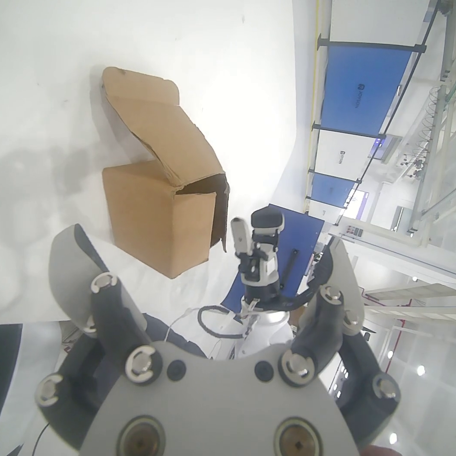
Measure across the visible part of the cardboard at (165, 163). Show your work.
Real span ≈ 18.1 cm
Edge pixels: (165, 275), (166, 80)
Span in the image = √((166 − 165)² + (275 − 80)²) = 195 px
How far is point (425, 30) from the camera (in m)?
1.760
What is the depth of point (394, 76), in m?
2.273
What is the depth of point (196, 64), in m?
0.224
